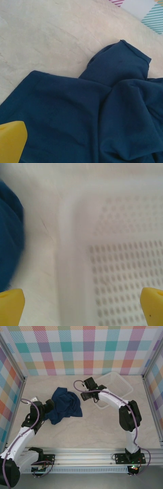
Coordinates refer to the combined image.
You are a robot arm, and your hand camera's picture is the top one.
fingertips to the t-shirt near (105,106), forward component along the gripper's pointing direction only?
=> 13.5 cm more.
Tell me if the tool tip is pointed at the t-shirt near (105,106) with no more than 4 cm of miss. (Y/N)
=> N
